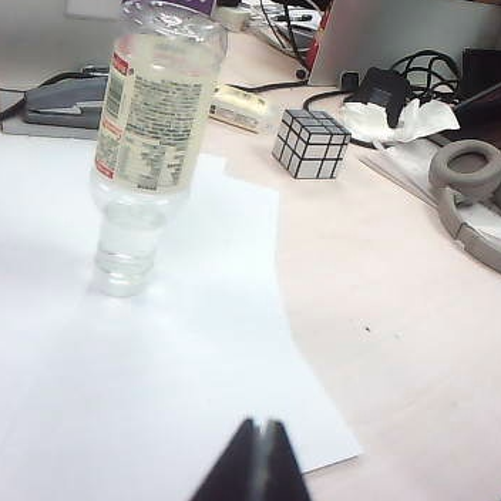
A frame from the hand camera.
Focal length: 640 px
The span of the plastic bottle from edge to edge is 0.060 m.
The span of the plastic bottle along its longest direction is 0.203 m.
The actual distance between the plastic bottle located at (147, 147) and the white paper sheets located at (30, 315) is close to 0.136 m.
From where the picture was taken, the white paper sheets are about 0.415 m away.
